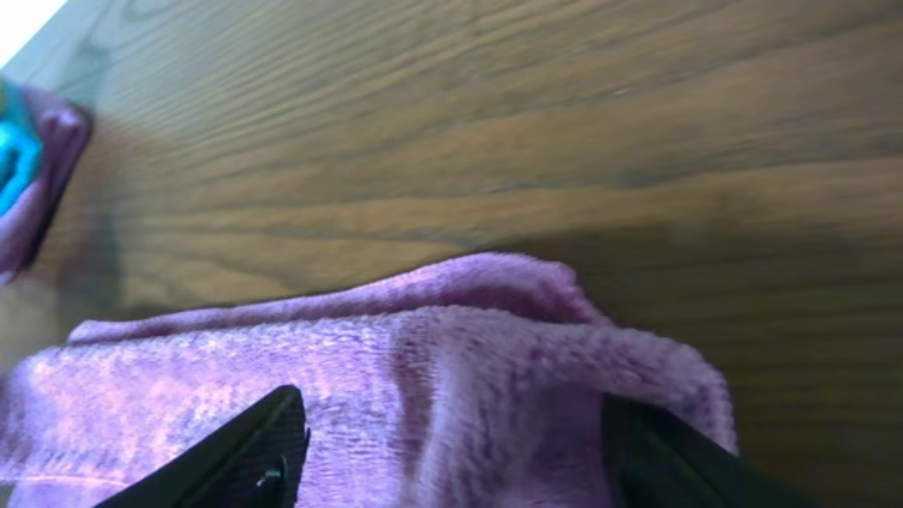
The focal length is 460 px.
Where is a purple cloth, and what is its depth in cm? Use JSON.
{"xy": [61, 122], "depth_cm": 34.0}
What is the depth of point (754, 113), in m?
0.102
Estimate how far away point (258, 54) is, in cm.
23.2
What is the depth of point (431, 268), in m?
0.139
